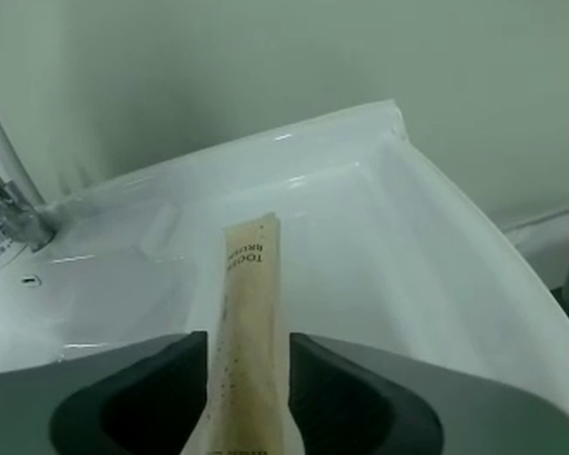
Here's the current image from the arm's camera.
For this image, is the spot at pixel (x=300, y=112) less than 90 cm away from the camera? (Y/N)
Y
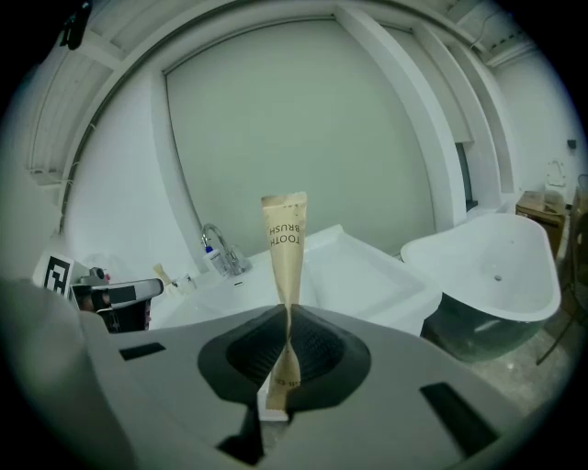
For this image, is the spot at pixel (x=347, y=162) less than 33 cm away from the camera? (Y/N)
N
